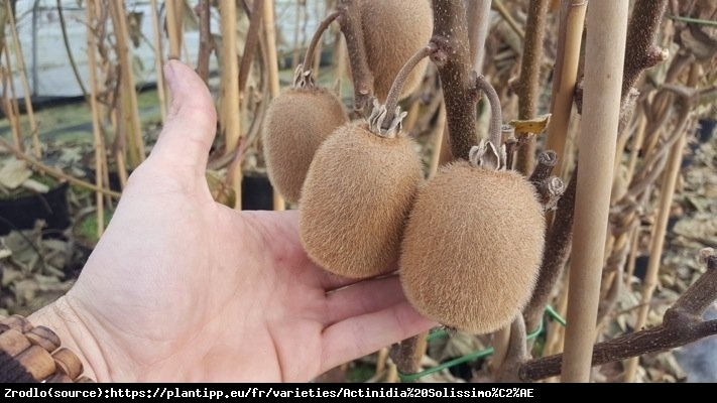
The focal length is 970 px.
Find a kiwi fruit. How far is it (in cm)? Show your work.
Pixel: (472, 246)
Opposite edges: (458, 328), (488, 167)
Size in the image = √((488 - 458)² + (328 - 167)²) = 164 px
Physical size ≈ 6.6 cm
Distance = focal length × physical size / size in the image = 970 × 6.6 / 164 = 39.0 cm
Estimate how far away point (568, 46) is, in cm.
42.1
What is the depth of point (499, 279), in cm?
38.8
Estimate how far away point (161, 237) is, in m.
0.461
